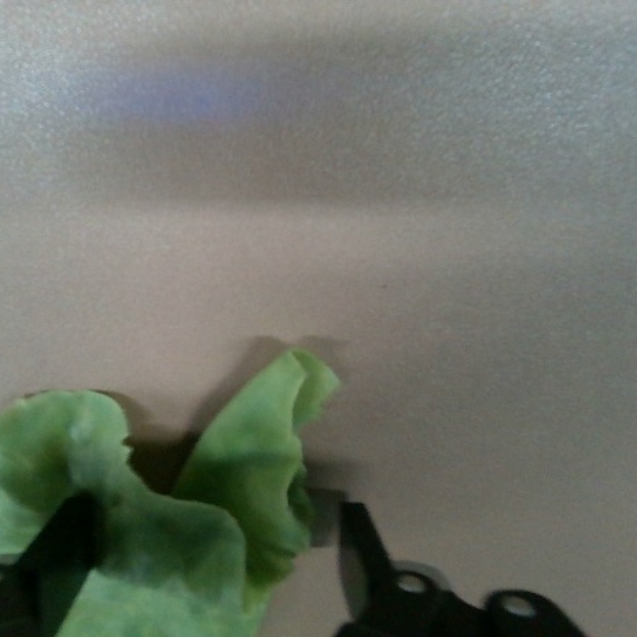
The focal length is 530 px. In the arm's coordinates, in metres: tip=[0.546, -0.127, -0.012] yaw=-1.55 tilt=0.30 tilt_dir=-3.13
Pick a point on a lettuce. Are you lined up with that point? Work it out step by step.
Lettuce: pixel (147, 548)
Spot straight below the gripper: (215, 536)
Error right in the image: about -0.015 m
Error up in the image: about 0.020 m (measured parallel to the ground, though from here the point appears below the landing spot)
Image right, in the arm's axes = (cos(yaw), sin(yaw)) = (cos(-1.55), sin(-1.55)) = (0.021, -1.000)
Image up, in the arm's axes = (-sin(yaw), cos(yaw)) = (1.000, 0.021)
Move = error right * image right + error up * image up = -0.015 * (0.021, -1.000) + 0.020 * (1.000, 0.021) = (0.020, 0.015) m
Target = tip + move = (0.546, -0.127) + (0.020, 0.015) = (0.566, -0.112) m
Distance to move = sqrt(0.020^2 + 0.015^2) = 0.025 m
Lined up (within 0.02 m)? 0.025 >= 0.02, so no
